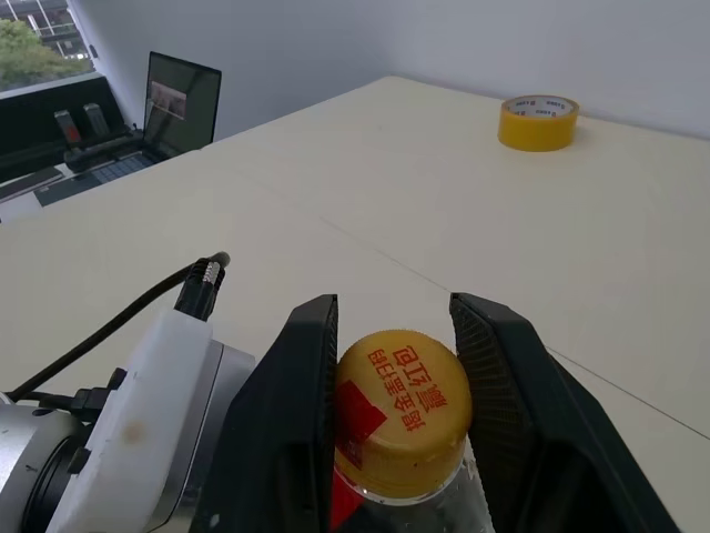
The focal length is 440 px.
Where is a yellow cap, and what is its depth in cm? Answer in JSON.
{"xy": [403, 396], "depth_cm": 7.9}
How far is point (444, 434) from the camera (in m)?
0.074
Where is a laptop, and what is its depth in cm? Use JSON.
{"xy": [183, 88], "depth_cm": 90.1}
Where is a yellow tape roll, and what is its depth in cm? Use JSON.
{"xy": [538, 122], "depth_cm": 50.2}
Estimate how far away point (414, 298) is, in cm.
32.7
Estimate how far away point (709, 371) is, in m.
0.250
